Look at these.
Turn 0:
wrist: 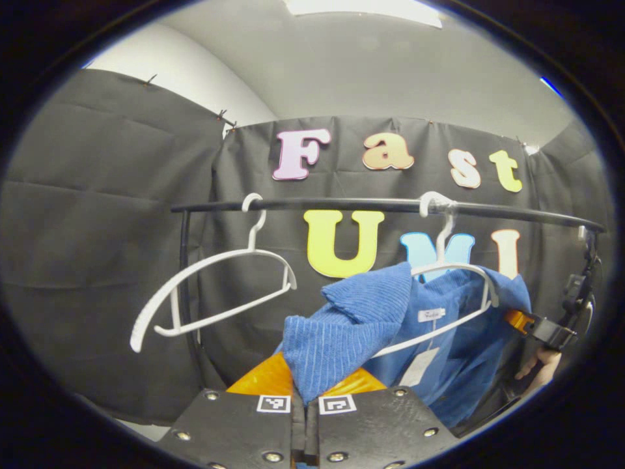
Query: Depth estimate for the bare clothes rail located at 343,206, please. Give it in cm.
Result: 27.2 centimetres
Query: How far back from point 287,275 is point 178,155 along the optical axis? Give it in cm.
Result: 42.8 centimetres
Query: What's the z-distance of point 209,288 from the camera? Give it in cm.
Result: 91.1 centimetres
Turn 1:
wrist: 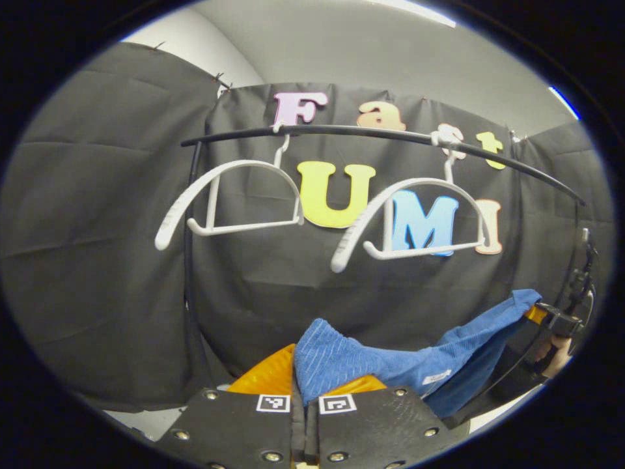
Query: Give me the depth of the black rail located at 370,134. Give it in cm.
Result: 28.6 centimetres
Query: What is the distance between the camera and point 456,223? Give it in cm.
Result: 83.7 centimetres
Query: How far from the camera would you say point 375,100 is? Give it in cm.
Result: 90.0 centimetres
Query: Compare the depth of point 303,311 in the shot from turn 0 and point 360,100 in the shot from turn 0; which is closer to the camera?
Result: Point 303,311 in the shot from turn 0
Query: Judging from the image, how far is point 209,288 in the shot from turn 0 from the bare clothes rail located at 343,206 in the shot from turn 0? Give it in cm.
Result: 91.3 centimetres
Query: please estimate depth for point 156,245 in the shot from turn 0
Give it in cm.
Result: 74.9 centimetres
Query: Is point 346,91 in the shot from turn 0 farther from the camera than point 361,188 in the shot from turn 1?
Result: Yes
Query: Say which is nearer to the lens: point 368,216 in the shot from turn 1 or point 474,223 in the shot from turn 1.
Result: Point 368,216 in the shot from turn 1
